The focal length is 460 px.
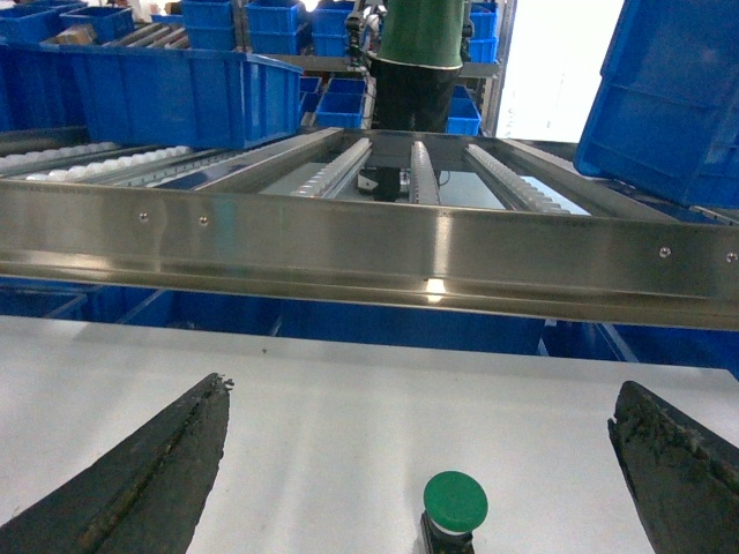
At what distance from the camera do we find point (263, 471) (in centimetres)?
37.0

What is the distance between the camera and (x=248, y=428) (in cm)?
40.7

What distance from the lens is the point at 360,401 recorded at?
17.34 inches

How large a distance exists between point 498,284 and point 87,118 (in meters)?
0.906

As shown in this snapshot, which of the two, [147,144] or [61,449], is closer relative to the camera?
[61,449]

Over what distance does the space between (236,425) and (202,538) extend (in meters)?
0.103

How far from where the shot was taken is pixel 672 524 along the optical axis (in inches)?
3.17

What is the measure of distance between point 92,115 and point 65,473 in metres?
0.799

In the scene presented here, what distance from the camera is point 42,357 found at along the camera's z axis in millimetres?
479

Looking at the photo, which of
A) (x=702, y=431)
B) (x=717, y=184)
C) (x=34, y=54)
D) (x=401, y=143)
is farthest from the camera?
(x=401, y=143)

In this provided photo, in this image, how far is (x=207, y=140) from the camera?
91.5 cm

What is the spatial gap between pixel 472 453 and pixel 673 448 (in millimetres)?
333

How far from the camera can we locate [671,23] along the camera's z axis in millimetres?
517

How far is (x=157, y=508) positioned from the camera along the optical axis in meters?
0.074

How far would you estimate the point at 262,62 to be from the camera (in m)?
0.903

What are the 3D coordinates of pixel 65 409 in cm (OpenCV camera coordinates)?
(-28.5, 11.3, 42.0)

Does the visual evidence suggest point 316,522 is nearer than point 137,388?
Yes

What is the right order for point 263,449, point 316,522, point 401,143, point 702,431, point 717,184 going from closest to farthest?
point 702,431 → point 316,522 → point 263,449 → point 717,184 → point 401,143

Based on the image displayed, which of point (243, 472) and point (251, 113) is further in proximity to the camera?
point (251, 113)

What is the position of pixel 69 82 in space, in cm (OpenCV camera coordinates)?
(-62.7, -42.0, 93.8)

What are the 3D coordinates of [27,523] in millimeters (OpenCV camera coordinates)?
(-46, 31, 61)

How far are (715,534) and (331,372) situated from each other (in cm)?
41.7

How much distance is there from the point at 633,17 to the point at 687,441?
66.3cm
